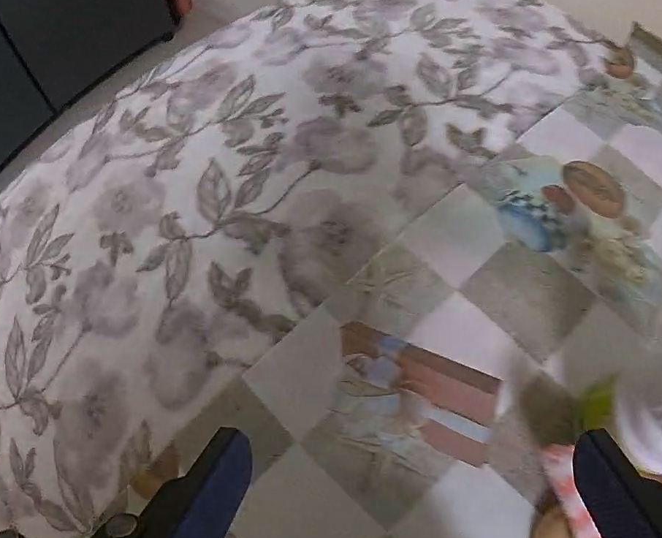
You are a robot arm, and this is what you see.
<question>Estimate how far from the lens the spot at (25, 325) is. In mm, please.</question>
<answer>Approx. 283 mm.</answer>
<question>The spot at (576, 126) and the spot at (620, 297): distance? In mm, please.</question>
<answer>Approx. 150 mm.</answer>
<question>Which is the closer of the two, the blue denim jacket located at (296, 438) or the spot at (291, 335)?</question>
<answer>No blue denim jacket in this image.</answer>
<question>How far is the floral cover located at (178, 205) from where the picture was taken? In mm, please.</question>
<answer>Approx. 307 mm.</answer>
